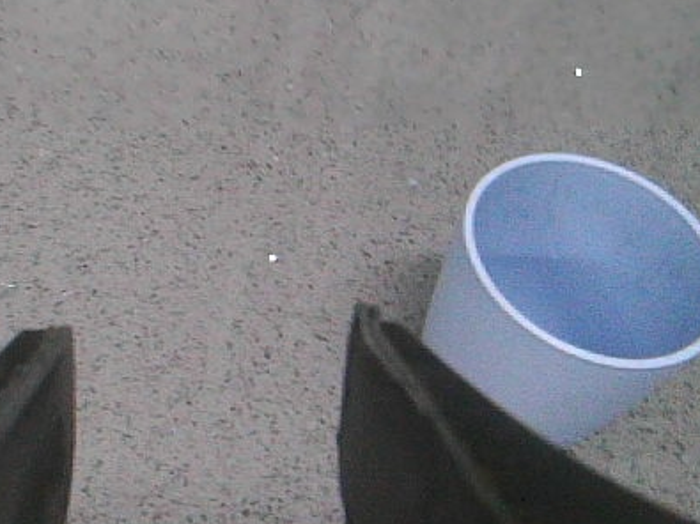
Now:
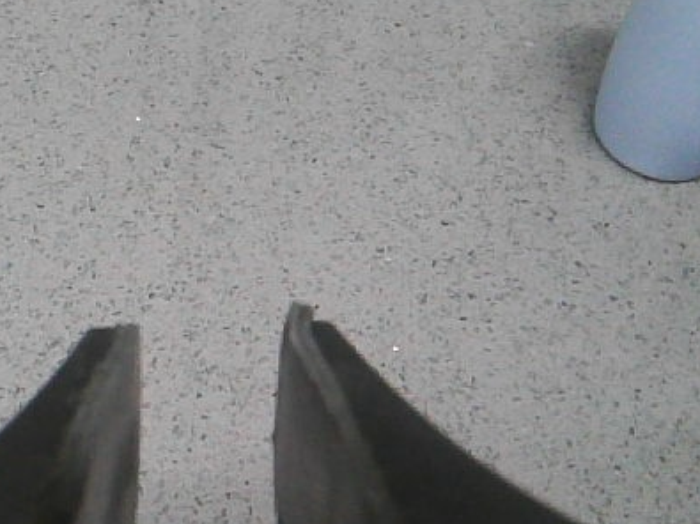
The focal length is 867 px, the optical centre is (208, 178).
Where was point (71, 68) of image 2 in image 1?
[176, 235]
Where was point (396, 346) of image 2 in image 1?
out of view
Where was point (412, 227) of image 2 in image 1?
hidden
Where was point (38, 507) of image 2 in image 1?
on the gripper
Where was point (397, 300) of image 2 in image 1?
out of view
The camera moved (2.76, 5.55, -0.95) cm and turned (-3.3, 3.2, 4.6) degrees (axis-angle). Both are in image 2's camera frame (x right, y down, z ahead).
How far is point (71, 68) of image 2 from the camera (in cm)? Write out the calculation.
In image 1: (176, 235)
Lens distortion: small
Corrected for the turn = (176, 235) rotated by (3.3, -3.2, -4.6) degrees = (130, 189)
Disparity in y = 189 − 68 = 121 px
Pixels from centre = 189 − 178 = 11 px
Depth = (focal length × move down − pixels from centre × move ahead) ÷ disparity = (867 × 5.55 − 11 × (-0.95)) ÷ 121 = (4811.85 − (-10.45)) ÷ 121 = 4822.3 ÷ 121 = 39.9 cm
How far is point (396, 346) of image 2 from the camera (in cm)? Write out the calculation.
In image 1: out of view, so can't triangulate
Depth by eye ≈ 32.1 cm
